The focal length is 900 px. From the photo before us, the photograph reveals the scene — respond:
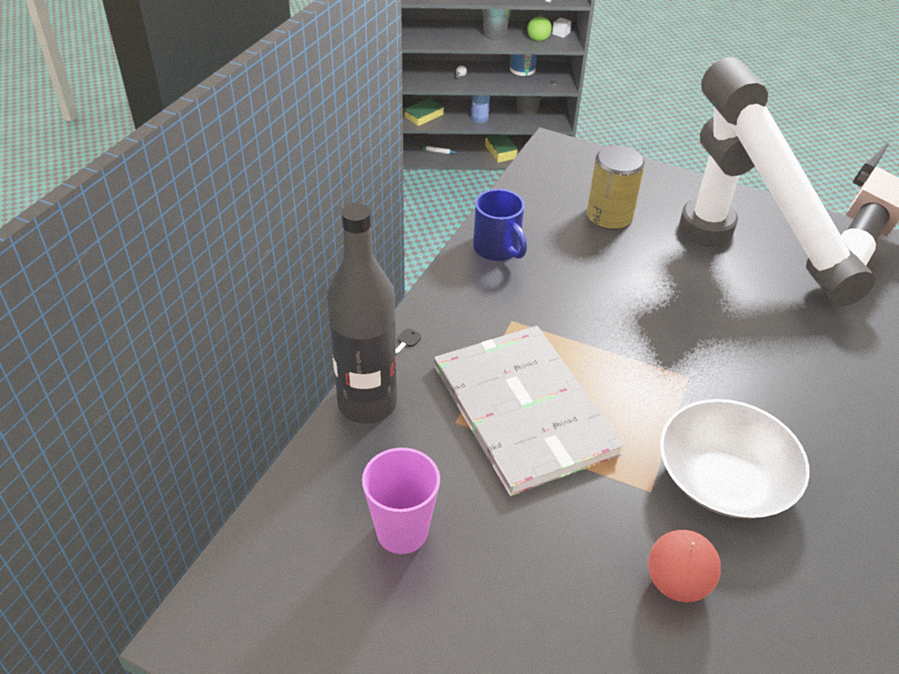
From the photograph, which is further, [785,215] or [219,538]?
[785,215]

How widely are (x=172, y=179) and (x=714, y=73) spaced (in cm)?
74.1

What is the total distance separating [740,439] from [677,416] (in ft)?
0.290

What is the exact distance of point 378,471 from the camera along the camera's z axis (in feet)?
3.191

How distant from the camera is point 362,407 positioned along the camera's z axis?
1.099 m

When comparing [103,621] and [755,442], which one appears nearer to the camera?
[755,442]

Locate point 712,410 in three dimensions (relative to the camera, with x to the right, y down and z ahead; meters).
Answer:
(0.323, 0.091, 1.108)

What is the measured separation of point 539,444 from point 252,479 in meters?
0.788

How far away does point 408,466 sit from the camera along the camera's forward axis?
0.983m

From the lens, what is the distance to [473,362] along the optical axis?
1.174m

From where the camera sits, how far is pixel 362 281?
975mm

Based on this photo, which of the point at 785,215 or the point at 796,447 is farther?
the point at 785,215

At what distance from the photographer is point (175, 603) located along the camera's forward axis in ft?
3.103

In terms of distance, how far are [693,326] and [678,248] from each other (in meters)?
0.171

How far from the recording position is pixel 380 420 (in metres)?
1.126

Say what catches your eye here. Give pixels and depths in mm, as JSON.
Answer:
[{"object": "bowl", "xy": [734, 458], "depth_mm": 1093}, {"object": "can", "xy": [615, 186], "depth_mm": 1345}]

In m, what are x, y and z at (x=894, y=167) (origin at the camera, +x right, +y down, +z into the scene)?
(1.424, -0.543, 2.884)

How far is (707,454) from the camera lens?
1096 millimetres
